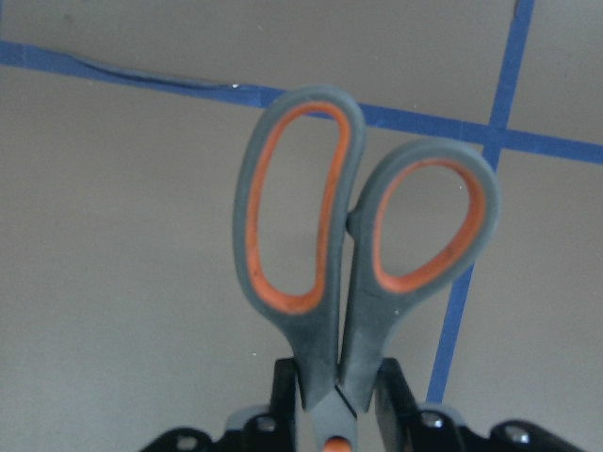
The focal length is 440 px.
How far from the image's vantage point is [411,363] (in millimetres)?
241

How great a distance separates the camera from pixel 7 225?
7.91 inches

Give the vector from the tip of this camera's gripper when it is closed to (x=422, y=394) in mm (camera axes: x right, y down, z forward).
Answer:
(55, 36, 86)

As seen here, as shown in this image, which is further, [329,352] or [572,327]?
[572,327]

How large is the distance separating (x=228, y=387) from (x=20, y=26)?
19.4 cm

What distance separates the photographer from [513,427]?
10.6 cm

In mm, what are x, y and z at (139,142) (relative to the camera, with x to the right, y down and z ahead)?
(-75, -39, 201)

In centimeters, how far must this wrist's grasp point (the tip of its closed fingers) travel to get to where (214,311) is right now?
8.5

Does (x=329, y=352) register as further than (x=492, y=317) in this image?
No

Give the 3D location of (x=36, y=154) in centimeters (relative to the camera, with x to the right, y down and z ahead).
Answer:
(-12.0, -3.3, 19.7)

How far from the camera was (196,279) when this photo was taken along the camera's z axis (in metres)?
0.217

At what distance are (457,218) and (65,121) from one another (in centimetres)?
19.4

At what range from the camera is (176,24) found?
0.193m

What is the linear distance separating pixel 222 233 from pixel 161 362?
0.075 meters

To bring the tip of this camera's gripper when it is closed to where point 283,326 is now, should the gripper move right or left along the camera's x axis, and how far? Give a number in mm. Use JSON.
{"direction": "left", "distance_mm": 18}

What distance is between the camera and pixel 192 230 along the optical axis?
0.212 metres

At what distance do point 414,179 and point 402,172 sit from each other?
62 millimetres

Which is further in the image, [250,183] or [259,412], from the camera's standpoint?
[250,183]

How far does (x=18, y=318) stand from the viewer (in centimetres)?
21.0

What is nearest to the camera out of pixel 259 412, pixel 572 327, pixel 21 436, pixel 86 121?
pixel 259 412

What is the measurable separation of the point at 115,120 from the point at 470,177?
170 mm

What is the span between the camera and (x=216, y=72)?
7.85 inches

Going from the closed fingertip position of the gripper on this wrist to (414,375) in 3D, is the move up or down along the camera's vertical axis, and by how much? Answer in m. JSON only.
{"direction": "down", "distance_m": 0.024}

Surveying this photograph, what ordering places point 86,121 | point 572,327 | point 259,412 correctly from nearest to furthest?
point 259,412 → point 86,121 → point 572,327

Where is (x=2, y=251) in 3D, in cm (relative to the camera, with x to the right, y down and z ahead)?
(-14.0, 1.1, 20.3)

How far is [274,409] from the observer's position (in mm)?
122

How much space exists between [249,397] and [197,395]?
0.027 metres
